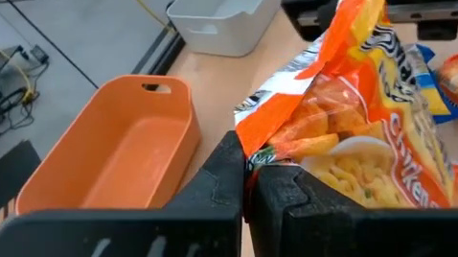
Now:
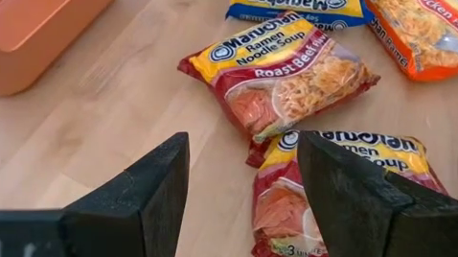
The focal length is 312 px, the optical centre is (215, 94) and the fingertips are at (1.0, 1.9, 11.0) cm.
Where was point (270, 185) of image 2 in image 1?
out of view
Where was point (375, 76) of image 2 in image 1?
out of view
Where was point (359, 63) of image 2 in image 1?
out of view
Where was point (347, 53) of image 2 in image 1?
[453, 161]
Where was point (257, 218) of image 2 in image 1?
out of view
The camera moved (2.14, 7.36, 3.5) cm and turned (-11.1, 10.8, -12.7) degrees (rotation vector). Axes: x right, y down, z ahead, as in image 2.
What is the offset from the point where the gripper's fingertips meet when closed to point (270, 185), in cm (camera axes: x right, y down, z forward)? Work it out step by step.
In image 1: out of view, so can't triangulate
Depth by eye ≈ 19.4 cm
Right of the camera = (x − centre x) × depth ÷ focal length = (270 − 215) × 19.4 ÷ 312 = 3.4 cm
Down from the camera = (y − centre y) × depth ÷ focal length = (185 − 94) × 19.4 ÷ 312 = 5.7 cm
From the fingertips = (right, down, depth) − fingertips = (3.4, 5.7, 19.4) − (1.0, 1.9, 11.0) = (2.4, 3.8, 8.4) cm
Is that point where the fingertips would close? no
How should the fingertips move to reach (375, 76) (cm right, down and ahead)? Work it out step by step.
In image 1: out of view, so can't triangulate
Depth by eye ≈ 25.6 cm
Right of the camera = (x − centre x) × depth ÷ focal length = (375 − 215) × 25.6 ÷ 312 = 13.1 cm
Down from the camera = (y − centre y) × depth ÷ focal length = (76 − 94) × 25.6 ÷ 312 = -1.5 cm
From the fingertips = (right, down, depth) − fingertips = (13.1, -1.5, 25.6) − (1.0, 1.9, 11.0) = (12.1, -3.4, 14.6) cm
Is that point where the fingertips would close? no
